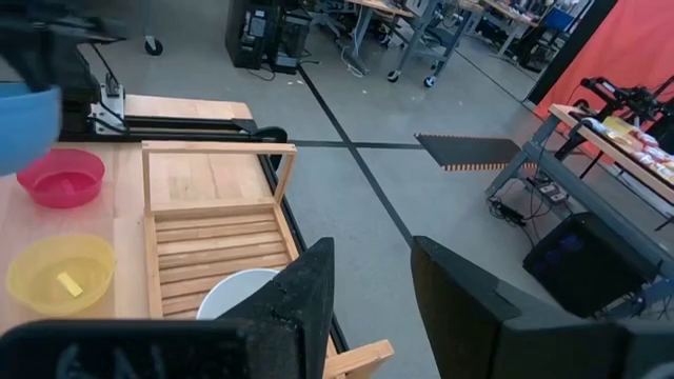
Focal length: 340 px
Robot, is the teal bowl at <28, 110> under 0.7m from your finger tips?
yes
